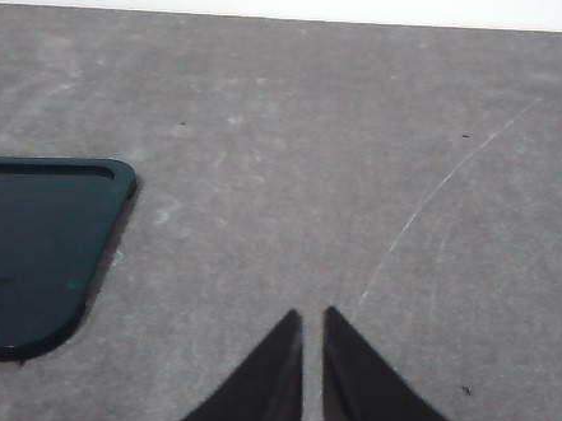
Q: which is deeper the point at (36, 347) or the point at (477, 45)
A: point at (477, 45)
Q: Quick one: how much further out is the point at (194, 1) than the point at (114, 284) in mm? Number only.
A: 375
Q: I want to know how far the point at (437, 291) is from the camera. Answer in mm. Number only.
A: 305
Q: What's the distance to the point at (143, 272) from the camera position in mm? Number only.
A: 312
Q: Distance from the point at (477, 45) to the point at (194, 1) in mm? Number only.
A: 333
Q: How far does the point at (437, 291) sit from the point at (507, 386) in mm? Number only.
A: 63
